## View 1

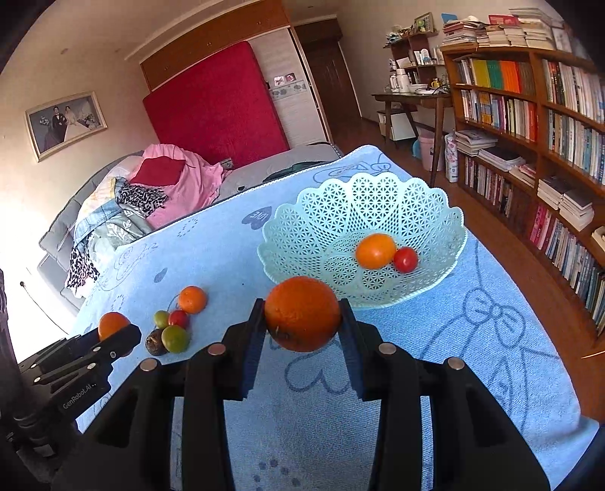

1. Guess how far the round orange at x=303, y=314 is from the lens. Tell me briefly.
Roughly 9.6 cm from the viewpoint.
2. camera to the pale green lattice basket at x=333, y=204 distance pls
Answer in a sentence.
I'd say 31.3 cm.
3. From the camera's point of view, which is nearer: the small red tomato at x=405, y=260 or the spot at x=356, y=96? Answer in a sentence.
It looks like the small red tomato at x=405, y=260 is nearer.
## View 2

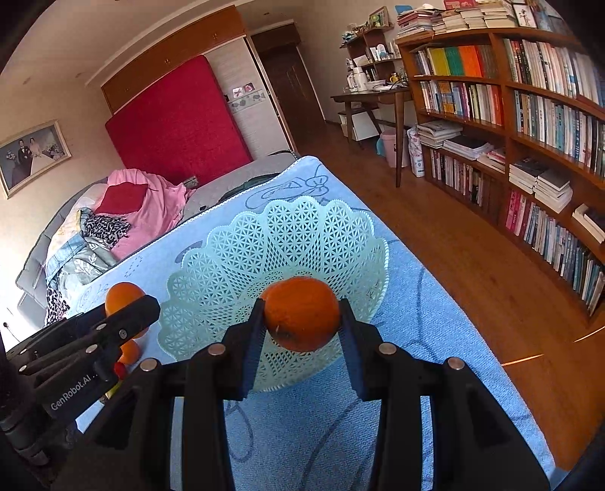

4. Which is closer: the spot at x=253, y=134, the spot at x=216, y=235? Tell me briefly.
The spot at x=216, y=235, it seems.
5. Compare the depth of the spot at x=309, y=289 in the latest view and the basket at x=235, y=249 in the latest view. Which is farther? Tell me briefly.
The basket at x=235, y=249 in the latest view.
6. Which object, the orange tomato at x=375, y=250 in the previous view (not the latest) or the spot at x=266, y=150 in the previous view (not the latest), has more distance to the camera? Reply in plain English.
Looks like the spot at x=266, y=150 in the previous view (not the latest).
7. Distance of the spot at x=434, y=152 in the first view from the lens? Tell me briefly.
141.8 cm, roughly.
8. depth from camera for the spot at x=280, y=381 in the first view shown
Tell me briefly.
Estimated at 18.2 cm.
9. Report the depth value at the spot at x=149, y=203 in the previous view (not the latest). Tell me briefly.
118.0 cm or so.
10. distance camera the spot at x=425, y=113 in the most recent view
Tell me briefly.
Estimated at 121.0 cm.
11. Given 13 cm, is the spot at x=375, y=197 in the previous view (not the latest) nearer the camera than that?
No
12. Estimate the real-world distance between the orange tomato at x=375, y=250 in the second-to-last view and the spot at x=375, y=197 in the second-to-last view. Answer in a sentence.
It comes to 10.8 cm.
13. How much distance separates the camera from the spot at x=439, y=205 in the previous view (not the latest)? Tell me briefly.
22.6 cm from the camera.
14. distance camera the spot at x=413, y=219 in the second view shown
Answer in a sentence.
Its depth is about 132.5 cm.
